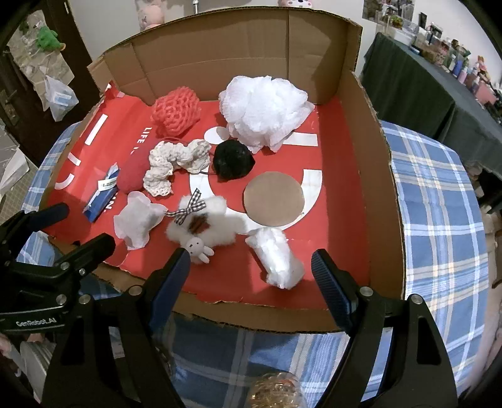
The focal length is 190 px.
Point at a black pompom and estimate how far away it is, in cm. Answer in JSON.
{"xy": [233, 158], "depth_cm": 17.0}
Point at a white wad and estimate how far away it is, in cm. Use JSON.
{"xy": [278, 258], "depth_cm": 13.6}
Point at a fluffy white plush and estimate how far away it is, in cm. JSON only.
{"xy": [204, 229], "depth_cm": 15.9}
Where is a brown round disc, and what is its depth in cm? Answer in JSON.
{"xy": [273, 201], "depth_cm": 17.2}
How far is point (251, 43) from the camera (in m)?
0.177
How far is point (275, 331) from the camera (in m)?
0.094
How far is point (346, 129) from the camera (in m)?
0.181
